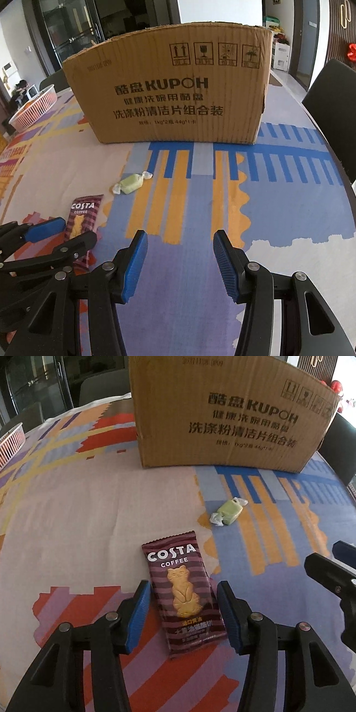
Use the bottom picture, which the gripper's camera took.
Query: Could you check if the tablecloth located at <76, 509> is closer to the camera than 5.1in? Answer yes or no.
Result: No
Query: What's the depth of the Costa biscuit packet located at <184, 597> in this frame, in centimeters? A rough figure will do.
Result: Estimated at 11cm.
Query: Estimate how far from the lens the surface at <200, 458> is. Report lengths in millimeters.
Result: Depth: 180mm.
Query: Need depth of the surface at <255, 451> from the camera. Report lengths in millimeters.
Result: Looks like 170mm.
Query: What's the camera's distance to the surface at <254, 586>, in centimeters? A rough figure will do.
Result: It's 13cm away.
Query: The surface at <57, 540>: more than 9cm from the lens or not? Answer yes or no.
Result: Yes
